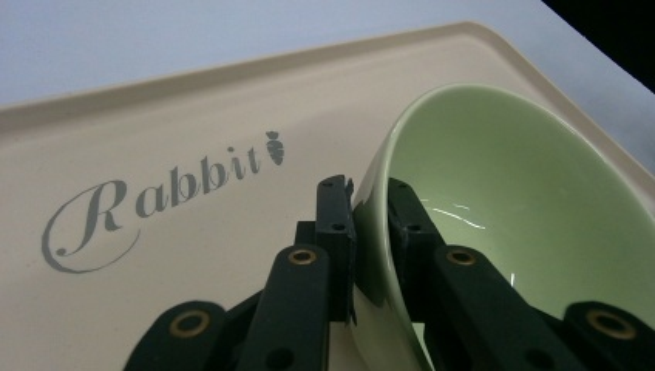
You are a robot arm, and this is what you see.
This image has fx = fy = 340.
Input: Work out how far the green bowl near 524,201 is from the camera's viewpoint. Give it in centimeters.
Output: 13.4 cm
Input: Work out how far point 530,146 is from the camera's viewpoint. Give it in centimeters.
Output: 11.9 cm
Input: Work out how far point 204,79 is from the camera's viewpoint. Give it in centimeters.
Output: 16.4 cm
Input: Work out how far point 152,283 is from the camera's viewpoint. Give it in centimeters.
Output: 11.7 cm
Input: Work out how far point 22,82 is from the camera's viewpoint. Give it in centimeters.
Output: 14.1 cm
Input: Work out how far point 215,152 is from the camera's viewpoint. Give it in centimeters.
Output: 15.3 cm
